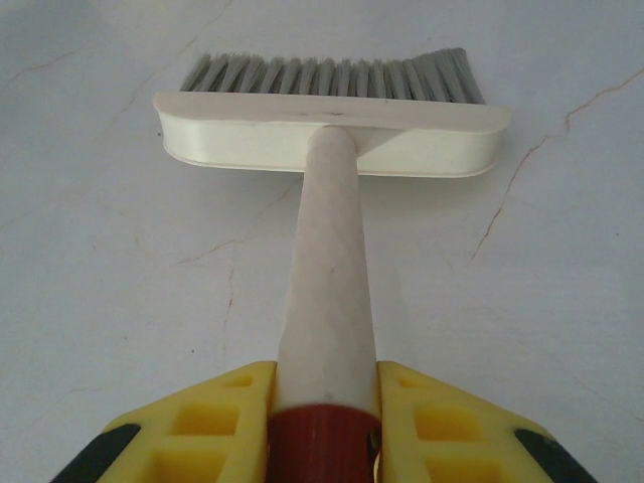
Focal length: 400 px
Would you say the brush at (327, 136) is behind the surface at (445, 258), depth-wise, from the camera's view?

No

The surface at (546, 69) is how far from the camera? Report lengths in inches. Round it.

Around 8 inches

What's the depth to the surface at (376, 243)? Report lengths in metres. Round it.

Around 0.20 metres

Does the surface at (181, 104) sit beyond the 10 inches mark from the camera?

No

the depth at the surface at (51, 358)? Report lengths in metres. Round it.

Around 0.23 metres

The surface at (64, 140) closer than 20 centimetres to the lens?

No

